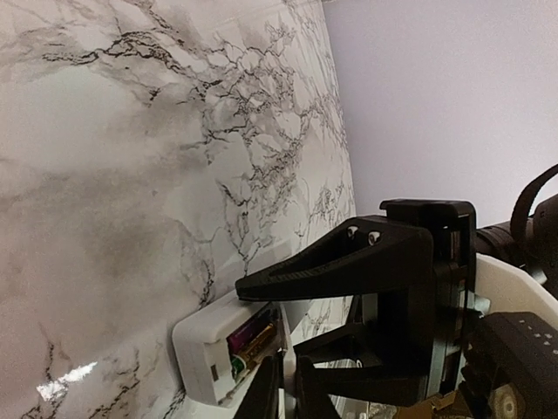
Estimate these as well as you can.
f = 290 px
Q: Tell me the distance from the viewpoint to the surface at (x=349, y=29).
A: about 66.2 cm
